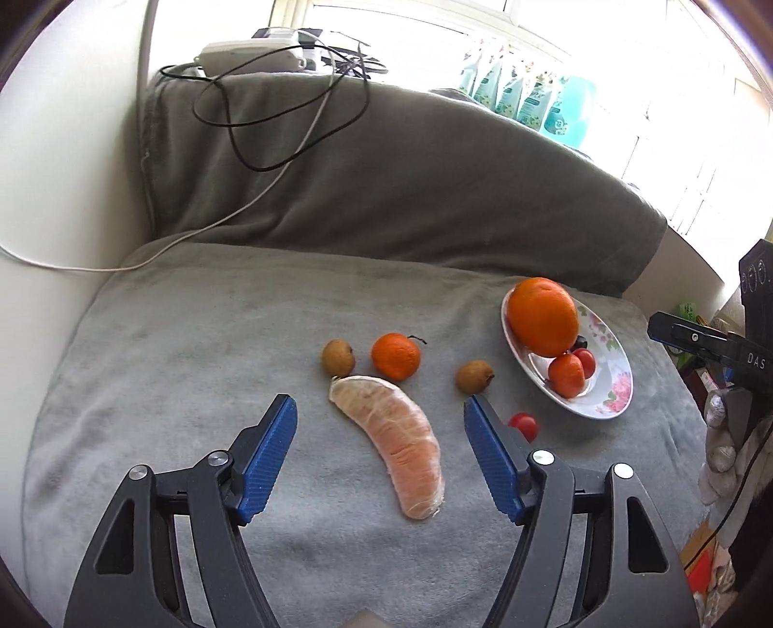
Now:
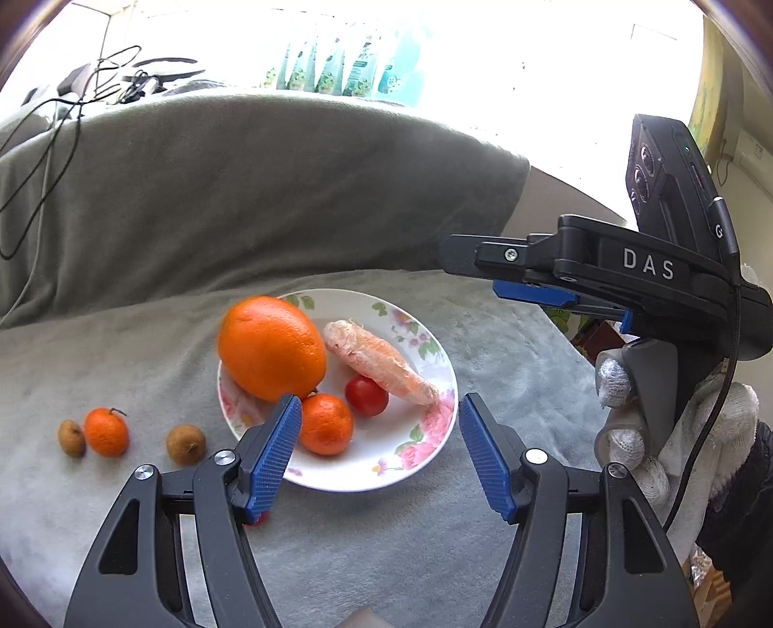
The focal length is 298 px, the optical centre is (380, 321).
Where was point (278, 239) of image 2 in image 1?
[506, 241]
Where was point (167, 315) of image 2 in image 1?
[423, 276]
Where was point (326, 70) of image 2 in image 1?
[505, 100]
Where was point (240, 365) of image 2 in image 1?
[539, 321]
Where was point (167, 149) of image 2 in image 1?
[452, 141]
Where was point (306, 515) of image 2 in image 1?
[553, 440]
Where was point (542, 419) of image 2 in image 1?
[664, 415]
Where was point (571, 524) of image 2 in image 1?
[676, 493]
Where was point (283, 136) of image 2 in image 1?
[534, 165]
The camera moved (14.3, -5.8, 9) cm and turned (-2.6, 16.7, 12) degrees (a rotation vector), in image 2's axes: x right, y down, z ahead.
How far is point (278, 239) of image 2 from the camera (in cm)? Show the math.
Match in image 1: (506, 241)
Lens distortion: too large to triangulate
Estimated depth ≈ 30.2 cm
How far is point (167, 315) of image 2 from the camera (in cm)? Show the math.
Match in image 1: (423, 276)
Lens distortion: too large to triangulate
Estimated depth ≈ 23.2 cm
